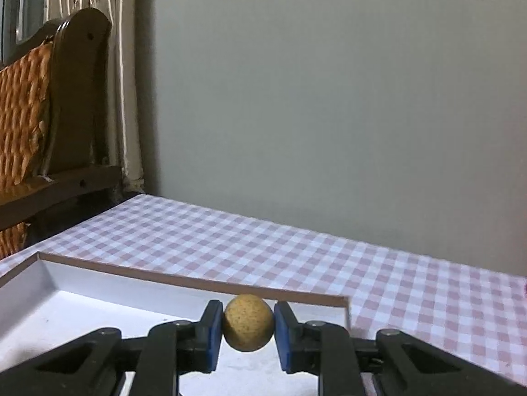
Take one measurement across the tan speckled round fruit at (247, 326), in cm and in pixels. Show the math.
Physical size ≈ 2.3 cm
Endpoints: (247, 294), (247, 352)
Apparent size = 352 − 294 = 58 px
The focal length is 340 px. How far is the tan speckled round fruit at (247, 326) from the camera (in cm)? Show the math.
Depth = focal length × physical size / apparent size = 340 × 2.3 / 58 = 13.5 cm
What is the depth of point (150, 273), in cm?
30.7
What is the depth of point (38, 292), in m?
0.325
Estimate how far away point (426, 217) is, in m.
0.443
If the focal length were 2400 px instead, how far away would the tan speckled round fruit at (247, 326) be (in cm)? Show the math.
Depth = focal length × physical size / apparent size = 2400 × 2.3 / 58 = 95.2 cm
